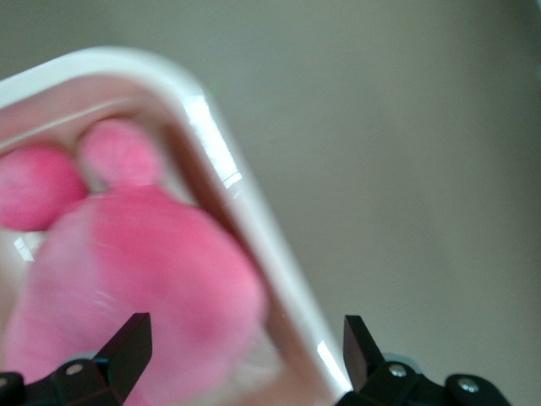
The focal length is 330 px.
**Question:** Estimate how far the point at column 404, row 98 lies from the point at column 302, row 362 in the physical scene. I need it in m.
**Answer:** 0.317

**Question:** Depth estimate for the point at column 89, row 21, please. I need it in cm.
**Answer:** 29.5

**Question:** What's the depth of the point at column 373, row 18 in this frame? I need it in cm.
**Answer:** 35.0

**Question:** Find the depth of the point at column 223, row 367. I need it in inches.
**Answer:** 8.3

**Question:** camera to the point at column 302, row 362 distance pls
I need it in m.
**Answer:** 0.365

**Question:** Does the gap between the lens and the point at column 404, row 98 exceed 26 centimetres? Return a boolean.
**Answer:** True

